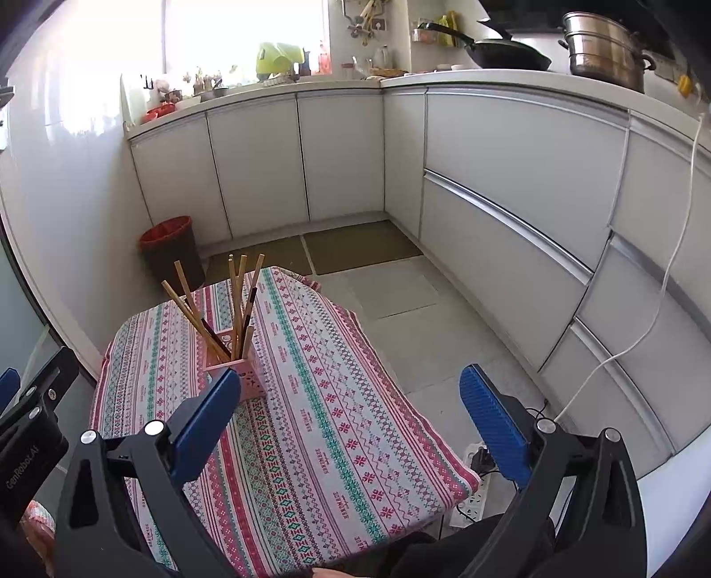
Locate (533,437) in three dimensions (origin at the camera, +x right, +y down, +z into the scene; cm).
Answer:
(5.9, 4.6, 6.4)

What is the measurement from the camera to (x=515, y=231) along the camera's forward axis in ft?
1.95

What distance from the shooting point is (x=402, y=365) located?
76.7 cm

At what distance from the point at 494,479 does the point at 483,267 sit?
0.60 meters

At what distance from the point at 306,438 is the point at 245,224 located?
115.4 cm

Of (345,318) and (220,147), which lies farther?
(220,147)

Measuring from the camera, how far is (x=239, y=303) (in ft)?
1.18

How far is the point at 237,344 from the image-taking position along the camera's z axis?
0.39m

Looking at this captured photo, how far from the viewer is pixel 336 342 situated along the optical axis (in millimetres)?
506

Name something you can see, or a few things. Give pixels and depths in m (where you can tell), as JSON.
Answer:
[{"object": "holder", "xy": [231, 364]}, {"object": "small table", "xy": [310, 400], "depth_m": 0.412}]

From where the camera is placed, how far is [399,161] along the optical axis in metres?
1.11

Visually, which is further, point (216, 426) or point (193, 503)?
point (193, 503)

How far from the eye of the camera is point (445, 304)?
956mm

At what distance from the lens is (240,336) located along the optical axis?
382 mm

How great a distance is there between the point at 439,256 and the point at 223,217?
1.01m

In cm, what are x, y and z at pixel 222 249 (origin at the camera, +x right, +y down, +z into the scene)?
(-66.1, -23.3, 130.0)

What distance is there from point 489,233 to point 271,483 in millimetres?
778
